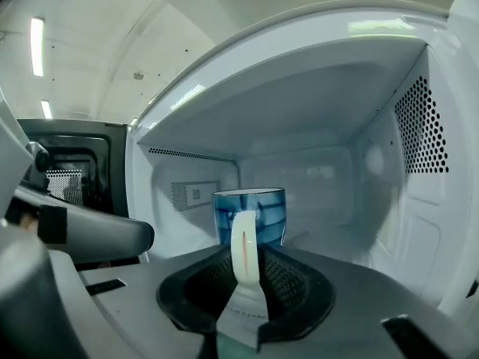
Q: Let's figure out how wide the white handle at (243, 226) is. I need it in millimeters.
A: 18 mm
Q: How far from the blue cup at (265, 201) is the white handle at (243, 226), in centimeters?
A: 2.7 cm
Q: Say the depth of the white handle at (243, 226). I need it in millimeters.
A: 99 mm
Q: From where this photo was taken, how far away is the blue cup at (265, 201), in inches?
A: 4.2 in
